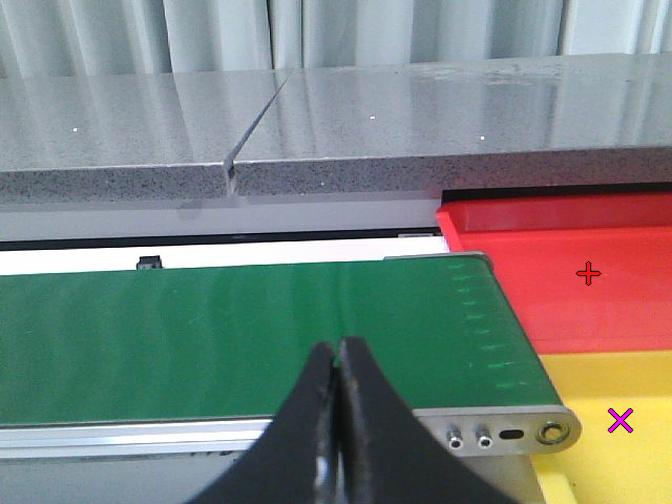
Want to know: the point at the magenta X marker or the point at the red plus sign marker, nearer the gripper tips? The point at the magenta X marker
